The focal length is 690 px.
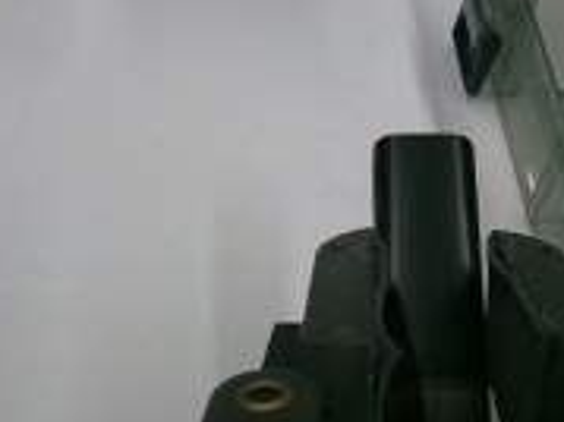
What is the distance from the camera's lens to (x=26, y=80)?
0.735 ft

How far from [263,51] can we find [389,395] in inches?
6.53

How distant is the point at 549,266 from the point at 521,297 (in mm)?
11

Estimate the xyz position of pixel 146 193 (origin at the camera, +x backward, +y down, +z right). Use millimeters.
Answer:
(-201, -5, -37)

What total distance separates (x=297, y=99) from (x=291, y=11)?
40mm

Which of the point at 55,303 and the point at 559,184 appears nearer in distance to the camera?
the point at 559,184

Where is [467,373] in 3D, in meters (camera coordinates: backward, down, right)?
(-0.083, 0.020, 0.023)

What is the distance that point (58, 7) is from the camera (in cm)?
24.1

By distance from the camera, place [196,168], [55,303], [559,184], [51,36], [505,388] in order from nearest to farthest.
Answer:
1. [505,388]
2. [559,184]
3. [55,303]
4. [196,168]
5. [51,36]

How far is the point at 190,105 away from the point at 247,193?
0.122 ft

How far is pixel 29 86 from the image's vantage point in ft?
0.73

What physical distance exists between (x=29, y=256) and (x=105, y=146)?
0.129 ft

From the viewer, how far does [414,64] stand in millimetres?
228

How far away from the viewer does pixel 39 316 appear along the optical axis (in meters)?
0.18

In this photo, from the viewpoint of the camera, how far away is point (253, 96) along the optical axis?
0.22 meters

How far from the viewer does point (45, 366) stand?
0.17 meters

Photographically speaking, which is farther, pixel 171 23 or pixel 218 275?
pixel 171 23

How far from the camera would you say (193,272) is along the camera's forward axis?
187 mm

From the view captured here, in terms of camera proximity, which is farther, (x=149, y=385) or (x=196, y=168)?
(x=196, y=168)

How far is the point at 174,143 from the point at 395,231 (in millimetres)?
127

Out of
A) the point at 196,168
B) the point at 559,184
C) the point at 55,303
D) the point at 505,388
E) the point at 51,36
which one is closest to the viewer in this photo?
the point at 505,388

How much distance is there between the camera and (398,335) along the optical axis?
8.7 centimetres

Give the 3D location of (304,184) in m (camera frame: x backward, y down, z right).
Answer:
(-0.202, -0.008, 0.007)
